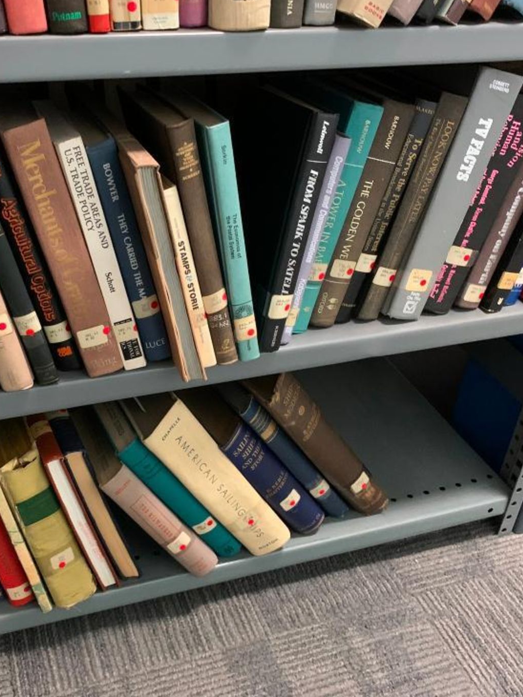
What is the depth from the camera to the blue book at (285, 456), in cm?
108.4
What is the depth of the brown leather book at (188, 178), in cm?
82.5
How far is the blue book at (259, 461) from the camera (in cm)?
109.0
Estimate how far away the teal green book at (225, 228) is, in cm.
83.2
